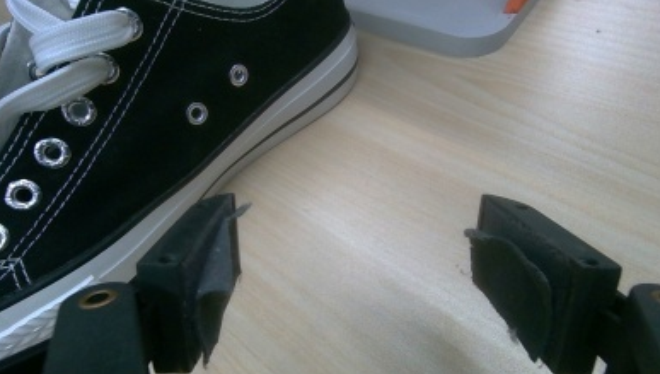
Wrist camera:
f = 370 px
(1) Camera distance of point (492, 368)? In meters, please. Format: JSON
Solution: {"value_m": 0.123}
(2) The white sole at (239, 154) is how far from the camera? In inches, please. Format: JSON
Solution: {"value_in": 6.6}
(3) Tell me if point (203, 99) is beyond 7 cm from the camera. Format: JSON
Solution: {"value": true}
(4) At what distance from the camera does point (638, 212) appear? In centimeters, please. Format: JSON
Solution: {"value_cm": 14.7}
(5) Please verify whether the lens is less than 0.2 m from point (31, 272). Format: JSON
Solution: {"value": true}
